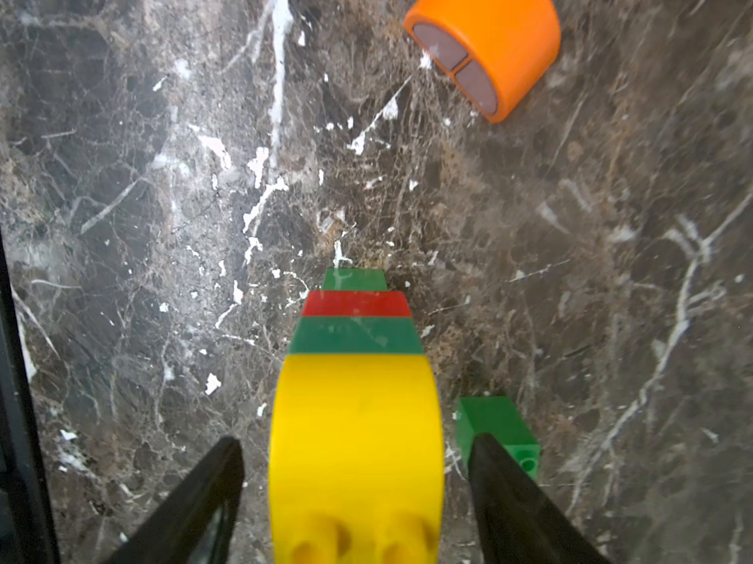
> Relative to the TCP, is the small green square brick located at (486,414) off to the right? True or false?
True
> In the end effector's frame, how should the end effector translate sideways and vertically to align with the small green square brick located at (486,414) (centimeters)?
Go 7.4 centimeters to the right and 7.4 centimeters down.
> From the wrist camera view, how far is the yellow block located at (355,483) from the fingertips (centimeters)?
Distance is 3.6 centimeters.
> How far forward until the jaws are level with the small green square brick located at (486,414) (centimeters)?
7.7 centimeters along the approach axis.
